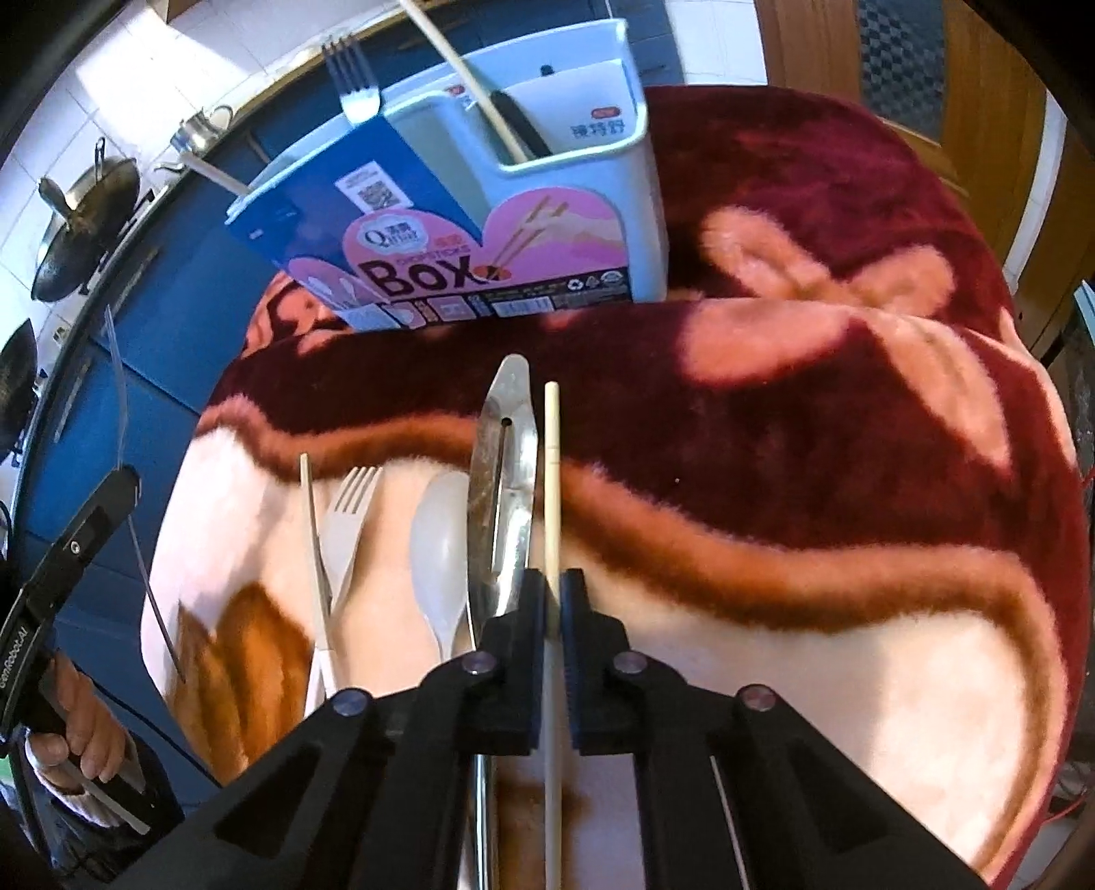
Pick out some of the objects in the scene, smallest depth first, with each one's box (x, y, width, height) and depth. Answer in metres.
white plastic spoon: [409, 471, 60, 190]; 0.133 m
metal tongs: [467, 355, 72, 535]; 0.143 m
white plastic fork: [305, 467, 77, 250]; 0.157 m

